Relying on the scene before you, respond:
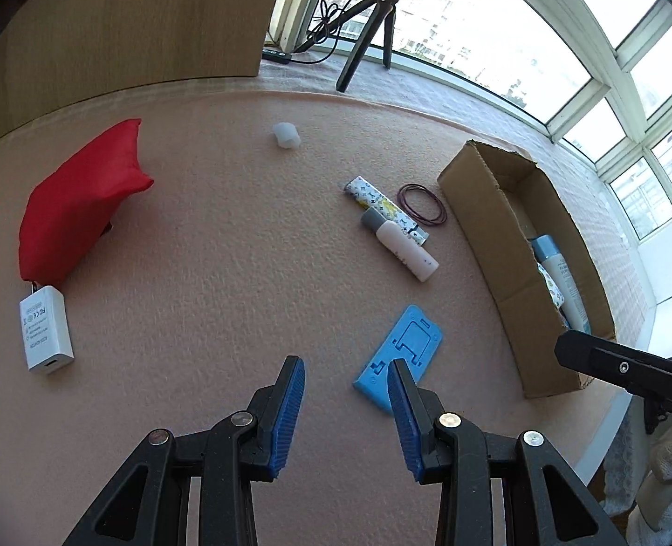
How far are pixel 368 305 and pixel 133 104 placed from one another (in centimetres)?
33.7

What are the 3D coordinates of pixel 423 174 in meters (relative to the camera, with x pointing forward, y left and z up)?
(0.300, -0.097, 0.111)

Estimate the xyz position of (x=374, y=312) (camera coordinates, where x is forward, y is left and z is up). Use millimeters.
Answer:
(207, -28, -28)

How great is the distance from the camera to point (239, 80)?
11.41 inches

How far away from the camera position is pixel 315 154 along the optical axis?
0.854 ft

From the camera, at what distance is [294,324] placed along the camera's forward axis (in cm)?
18.6

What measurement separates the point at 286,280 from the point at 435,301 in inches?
4.79

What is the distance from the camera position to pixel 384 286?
219mm

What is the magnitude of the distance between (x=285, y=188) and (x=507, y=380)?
0.849 ft

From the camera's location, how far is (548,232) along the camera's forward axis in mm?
307

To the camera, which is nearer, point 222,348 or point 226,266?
point 222,348

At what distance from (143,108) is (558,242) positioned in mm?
527

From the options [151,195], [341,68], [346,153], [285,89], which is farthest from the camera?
[341,68]

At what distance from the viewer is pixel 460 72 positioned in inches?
20.87

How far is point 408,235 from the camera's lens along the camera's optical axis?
0.224 metres

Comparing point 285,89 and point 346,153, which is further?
point 285,89

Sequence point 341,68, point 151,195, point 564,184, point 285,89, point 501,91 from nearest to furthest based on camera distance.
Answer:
point 151,195
point 285,89
point 341,68
point 564,184
point 501,91

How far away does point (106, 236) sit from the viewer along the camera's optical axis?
16.6cm

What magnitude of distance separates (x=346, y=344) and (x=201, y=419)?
106mm

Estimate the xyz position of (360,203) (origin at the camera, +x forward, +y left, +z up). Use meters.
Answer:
(0.244, -0.021, 0.060)

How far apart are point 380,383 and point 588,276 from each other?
30.6 centimetres

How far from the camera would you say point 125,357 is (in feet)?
0.463

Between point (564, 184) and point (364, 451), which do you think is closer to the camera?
point (364, 451)
